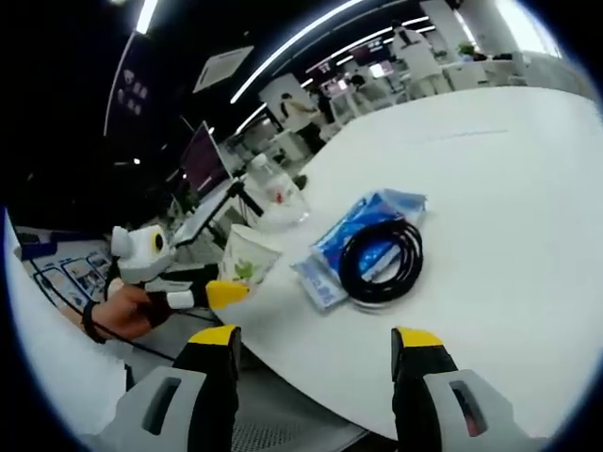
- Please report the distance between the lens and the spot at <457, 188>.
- Approx. 253 millimeters
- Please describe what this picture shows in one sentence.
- A wide-angle view from a gripper with yellow-tipped fingers shows a white table in an office, holding a coiled black cable, blue packaging, a paper cup and a clear container, with a hand holding another device at the left and people in the background.
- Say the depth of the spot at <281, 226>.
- Approx. 517 millimeters
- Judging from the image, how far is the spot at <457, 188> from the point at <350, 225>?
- Approx. 192 millimeters
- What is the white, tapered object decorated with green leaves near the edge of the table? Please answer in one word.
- Cup
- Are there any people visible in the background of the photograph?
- Yes, there are people visible in the background.
